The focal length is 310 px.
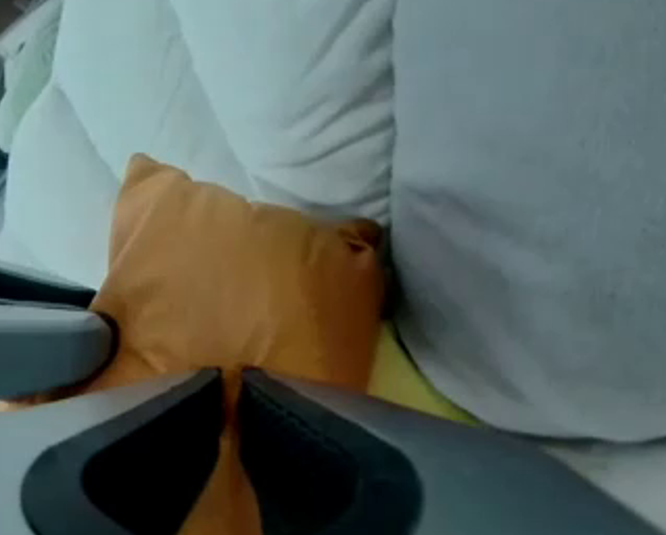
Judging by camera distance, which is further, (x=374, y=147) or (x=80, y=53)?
(x=80, y=53)

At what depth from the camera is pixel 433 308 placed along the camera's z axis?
165mm

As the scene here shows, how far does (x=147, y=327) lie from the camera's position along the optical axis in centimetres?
11.1

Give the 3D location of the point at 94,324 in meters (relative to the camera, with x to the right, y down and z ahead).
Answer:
(-0.079, 0.023, 0.088)

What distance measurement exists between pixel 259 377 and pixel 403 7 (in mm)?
154

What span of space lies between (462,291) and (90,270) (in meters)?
0.396

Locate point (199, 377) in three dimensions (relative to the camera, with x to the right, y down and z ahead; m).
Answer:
(-0.043, 0.039, 0.100)

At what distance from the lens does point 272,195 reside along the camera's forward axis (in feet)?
0.757

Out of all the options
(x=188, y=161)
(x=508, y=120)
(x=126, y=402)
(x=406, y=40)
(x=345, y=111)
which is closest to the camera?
(x=126, y=402)

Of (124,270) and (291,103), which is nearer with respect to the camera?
(124,270)

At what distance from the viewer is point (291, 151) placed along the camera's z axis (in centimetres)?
18.8

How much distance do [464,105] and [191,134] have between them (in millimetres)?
219

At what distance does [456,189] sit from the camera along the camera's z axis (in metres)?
0.126

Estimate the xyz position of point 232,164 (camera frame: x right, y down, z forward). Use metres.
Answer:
(-0.084, -0.089, 0.253)

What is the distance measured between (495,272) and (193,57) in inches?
9.72

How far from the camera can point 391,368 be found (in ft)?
0.668

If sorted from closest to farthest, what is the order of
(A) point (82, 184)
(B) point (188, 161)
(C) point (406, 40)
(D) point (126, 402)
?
(D) point (126, 402)
(C) point (406, 40)
(B) point (188, 161)
(A) point (82, 184)

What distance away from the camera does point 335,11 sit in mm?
120

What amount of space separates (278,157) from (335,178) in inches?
1.60

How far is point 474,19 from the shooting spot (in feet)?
0.290

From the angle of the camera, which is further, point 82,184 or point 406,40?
point 82,184

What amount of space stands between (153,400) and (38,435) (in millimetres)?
34

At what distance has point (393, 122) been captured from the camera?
15.8 centimetres
